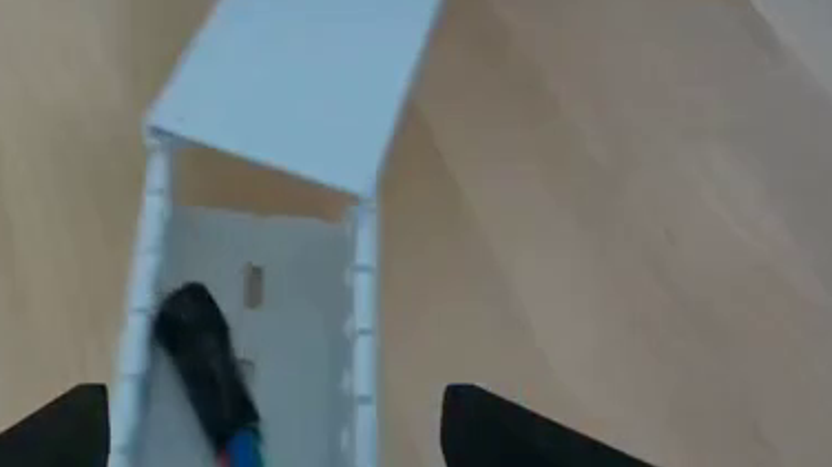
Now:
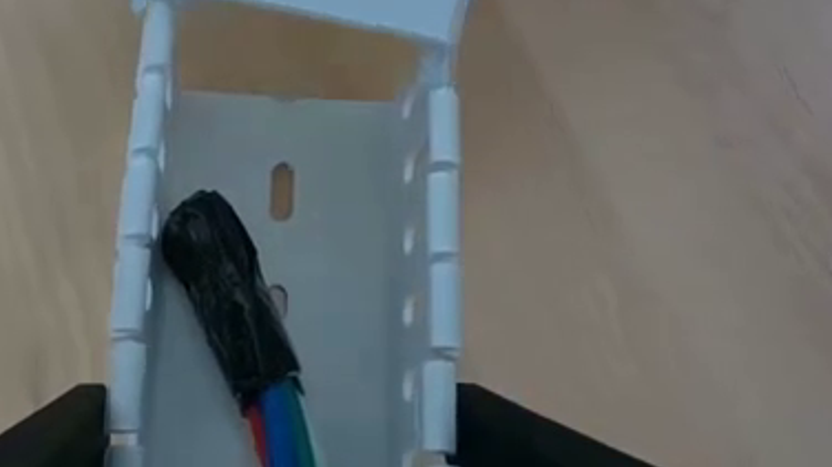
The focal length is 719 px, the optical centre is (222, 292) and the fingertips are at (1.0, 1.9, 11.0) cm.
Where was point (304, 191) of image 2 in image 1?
[271, 287]
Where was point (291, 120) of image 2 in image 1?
[263, 232]
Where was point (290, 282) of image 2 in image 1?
[257, 357]
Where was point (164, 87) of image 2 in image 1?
[165, 205]
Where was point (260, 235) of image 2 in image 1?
[233, 319]
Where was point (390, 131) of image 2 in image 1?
[336, 244]
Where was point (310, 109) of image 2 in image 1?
[278, 225]
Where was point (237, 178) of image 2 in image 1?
[219, 274]
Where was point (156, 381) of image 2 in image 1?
[147, 427]
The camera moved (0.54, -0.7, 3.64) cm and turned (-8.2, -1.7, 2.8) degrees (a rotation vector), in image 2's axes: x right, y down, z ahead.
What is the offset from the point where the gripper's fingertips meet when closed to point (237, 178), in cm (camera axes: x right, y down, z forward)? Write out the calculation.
Match in image 1: (219, 274)
Lens distortion: small
Corrected for the turn = (219, 274) rotated by (8.2, 1.7, -2.8) degrees = (237, 170)
Parallax in y = 170 − 178 = -8 px, too small to triangulate
Depth by eye ≈ 13.8 cm
Right of the camera = (x − centre x) × depth / focal length = (237 − 222) × 13.8 / 719 = 0.3 cm
Down from the camera = (y − centre y) × depth / focal length = (178 − 292) × 13.8 / 719 = -2.2 cm
From the fingertips = (right, down, depth) − fingertips = (0.3, -2.2, 13.8) − (1.0, 1.9, 11.0) = (-0.7, -4.1, 2.8) cm
Between the fingers? no
